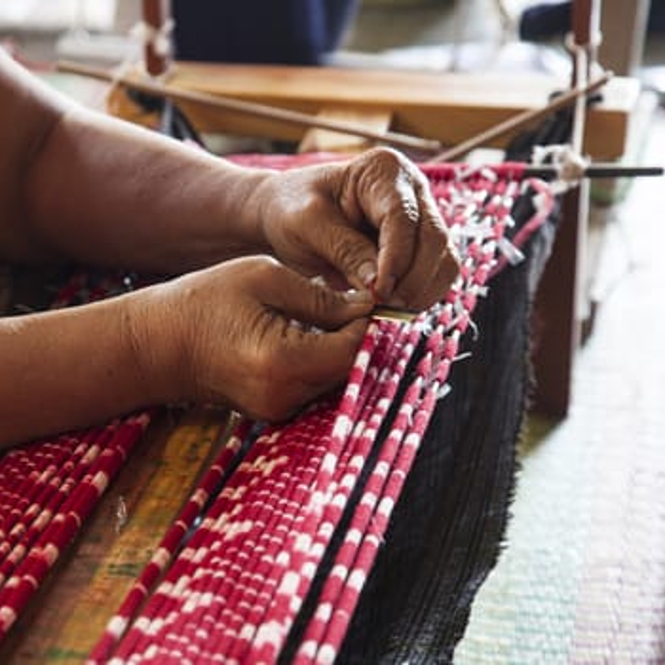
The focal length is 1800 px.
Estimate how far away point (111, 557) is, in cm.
117.5
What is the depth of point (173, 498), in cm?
121.8
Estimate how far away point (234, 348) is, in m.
1.20
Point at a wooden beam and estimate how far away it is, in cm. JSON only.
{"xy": [396, 95], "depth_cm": 175.7}
